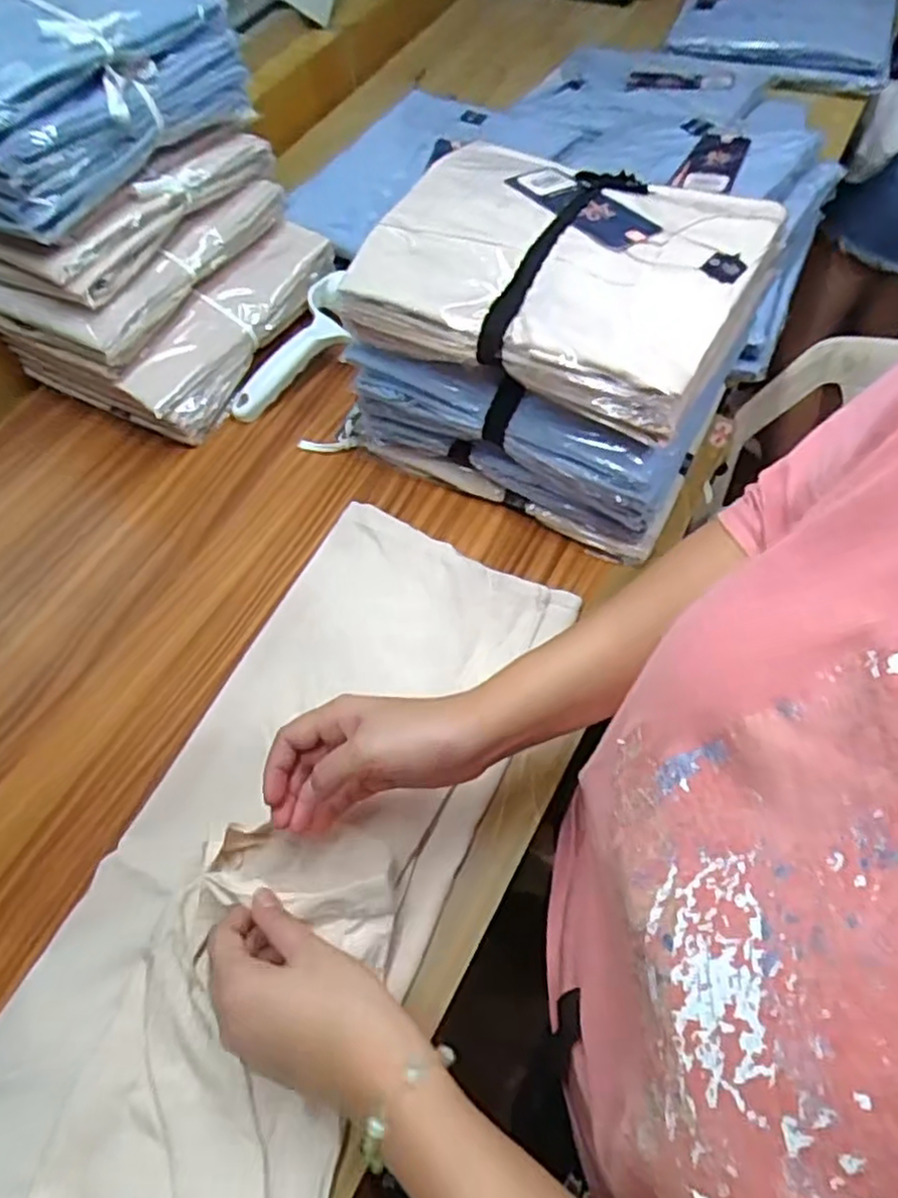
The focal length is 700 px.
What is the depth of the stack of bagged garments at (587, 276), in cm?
49.8
